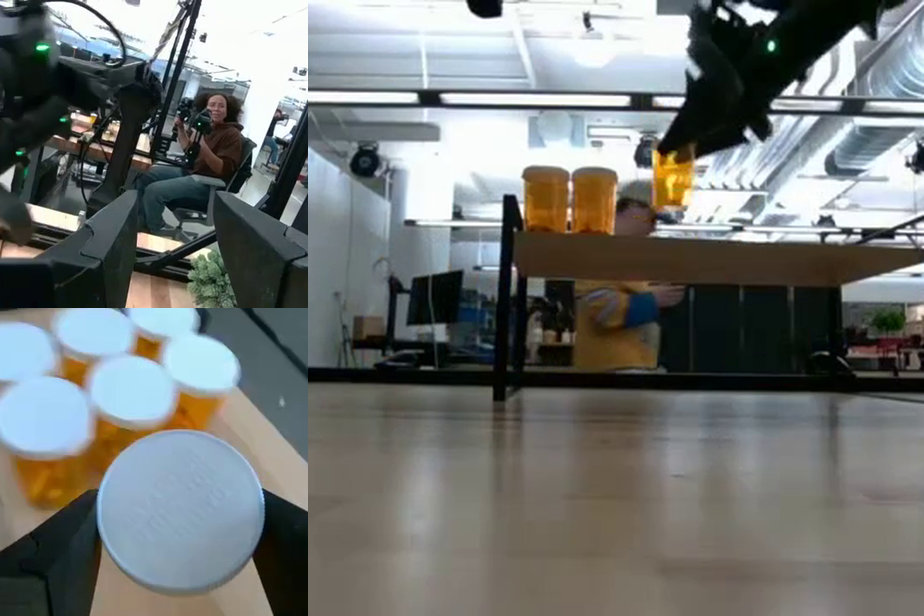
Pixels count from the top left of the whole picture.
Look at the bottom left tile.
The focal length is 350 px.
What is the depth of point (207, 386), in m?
0.18
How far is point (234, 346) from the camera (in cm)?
185.8
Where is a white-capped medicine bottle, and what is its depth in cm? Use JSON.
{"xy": [181, 510], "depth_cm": 9.4}
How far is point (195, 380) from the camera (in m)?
0.18
